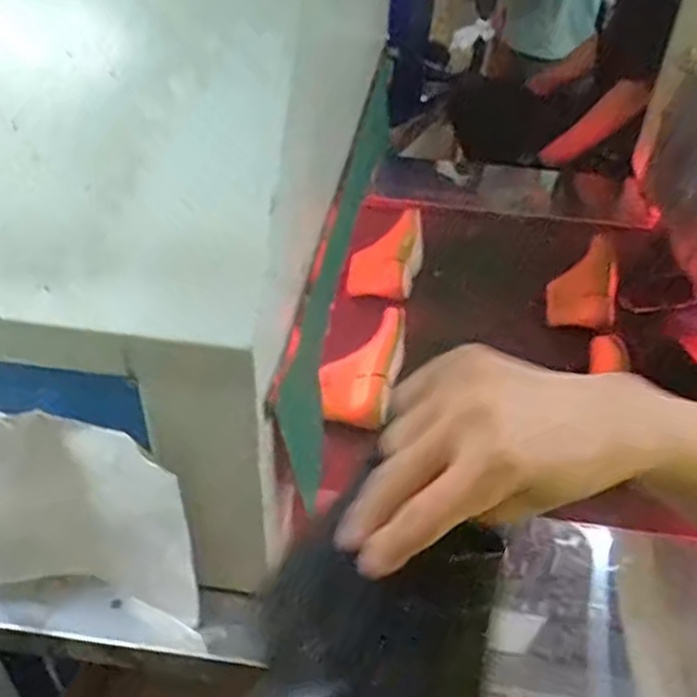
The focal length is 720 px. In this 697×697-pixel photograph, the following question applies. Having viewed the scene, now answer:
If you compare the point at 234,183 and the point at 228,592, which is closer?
the point at 234,183

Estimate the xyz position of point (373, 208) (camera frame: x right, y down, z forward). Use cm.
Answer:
(4.9, -27.1, 139.0)

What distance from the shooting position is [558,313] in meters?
1.212

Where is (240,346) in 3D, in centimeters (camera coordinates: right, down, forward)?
(-8.4, -0.2, 55.9)

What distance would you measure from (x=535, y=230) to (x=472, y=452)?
3.826ft

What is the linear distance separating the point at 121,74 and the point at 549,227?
98.8 cm

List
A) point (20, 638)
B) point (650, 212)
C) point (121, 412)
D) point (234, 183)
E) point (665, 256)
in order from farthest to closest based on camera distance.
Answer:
point (650, 212) > point (665, 256) > point (20, 638) > point (121, 412) > point (234, 183)

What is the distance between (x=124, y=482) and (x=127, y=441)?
0.062 m

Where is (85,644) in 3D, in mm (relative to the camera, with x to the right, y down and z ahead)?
(-271, 305, 743)

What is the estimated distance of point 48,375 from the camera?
614 millimetres

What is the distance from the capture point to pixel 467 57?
2.087 meters

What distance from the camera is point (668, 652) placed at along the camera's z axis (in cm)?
101.6

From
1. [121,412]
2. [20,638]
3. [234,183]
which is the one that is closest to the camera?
[234,183]

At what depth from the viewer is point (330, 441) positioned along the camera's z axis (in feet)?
3.048

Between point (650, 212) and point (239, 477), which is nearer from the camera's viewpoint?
point (239, 477)

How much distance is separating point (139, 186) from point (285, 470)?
29.8 centimetres

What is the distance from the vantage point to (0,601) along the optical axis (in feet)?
2.479

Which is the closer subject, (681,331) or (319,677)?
(319,677)

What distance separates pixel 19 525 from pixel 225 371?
310 millimetres

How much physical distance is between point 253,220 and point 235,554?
35.6cm

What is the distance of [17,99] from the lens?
0.599 m

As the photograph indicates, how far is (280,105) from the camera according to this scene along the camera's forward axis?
555mm

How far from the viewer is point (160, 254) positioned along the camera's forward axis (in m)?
0.570
